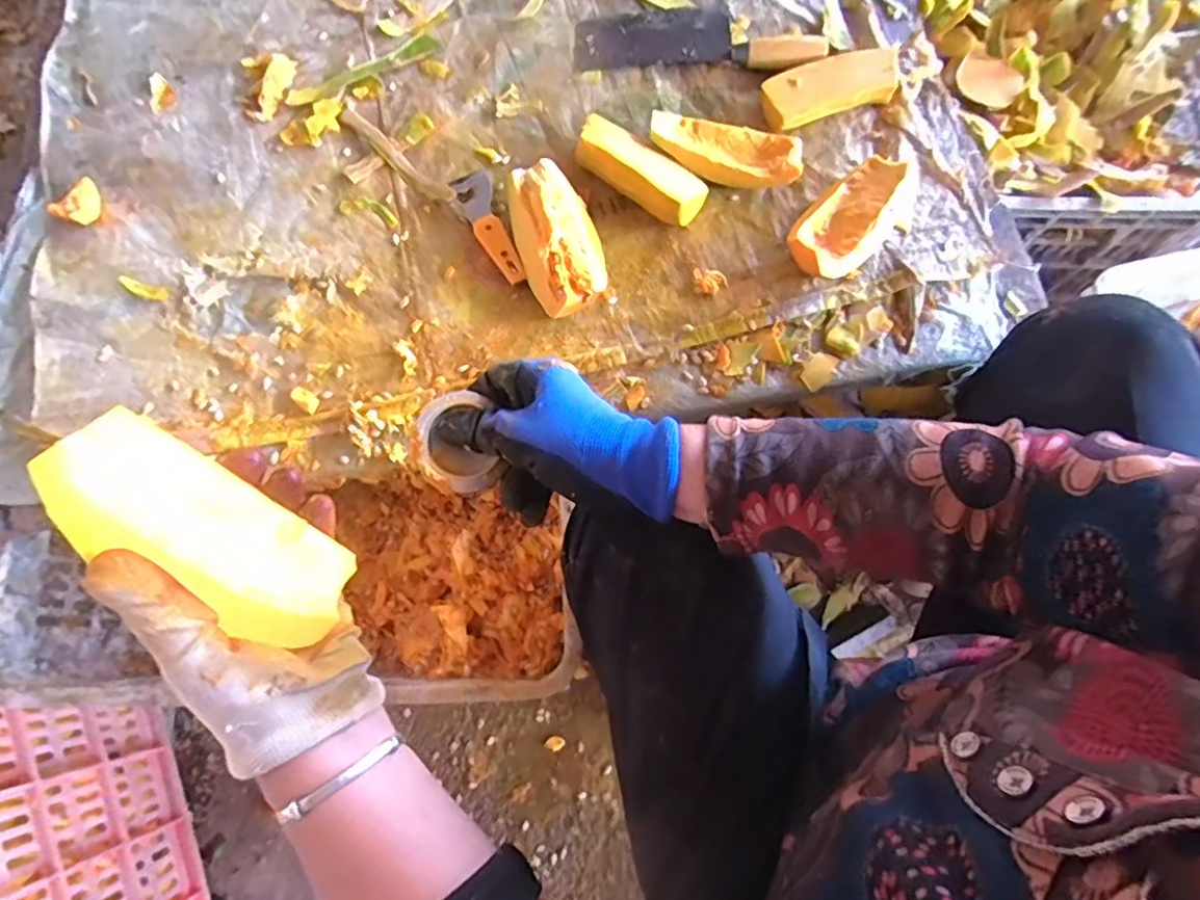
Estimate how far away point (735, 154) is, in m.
0.603
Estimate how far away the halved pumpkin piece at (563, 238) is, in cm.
58.2
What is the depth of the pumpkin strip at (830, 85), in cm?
63.7
